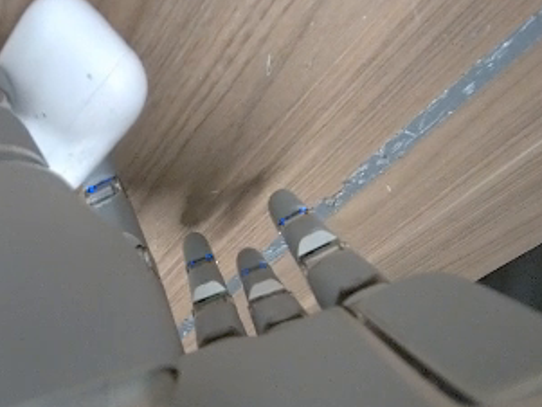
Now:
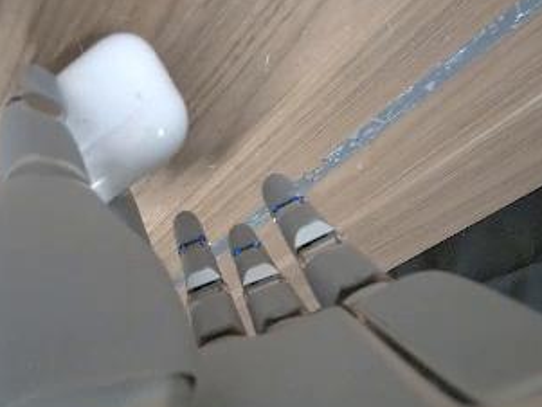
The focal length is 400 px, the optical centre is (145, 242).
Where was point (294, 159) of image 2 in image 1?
[310, 181]
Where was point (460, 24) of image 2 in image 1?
[503, 9]
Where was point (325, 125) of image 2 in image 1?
[344, 139]
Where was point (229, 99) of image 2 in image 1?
[226, 111]
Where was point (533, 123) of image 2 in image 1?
out of view
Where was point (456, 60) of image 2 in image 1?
[500, 55]
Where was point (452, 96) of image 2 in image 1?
[497, 100]
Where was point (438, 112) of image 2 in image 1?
[480, 120]
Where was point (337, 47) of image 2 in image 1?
[353, 43]
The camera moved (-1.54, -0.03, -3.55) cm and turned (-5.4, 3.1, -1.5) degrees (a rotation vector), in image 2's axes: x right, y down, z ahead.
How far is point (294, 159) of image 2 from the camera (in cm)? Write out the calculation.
In image 1: (310, 181)
Lens distortion: small, but non-square pixels can throw off triangulation
Depth by eye ~ 25.7 cm
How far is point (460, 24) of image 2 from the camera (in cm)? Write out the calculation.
In image 1: (503, 9)
Lens distortion: small, but non-square pixels can throw off triangulation
Depth by eye ~ 20.2 cm
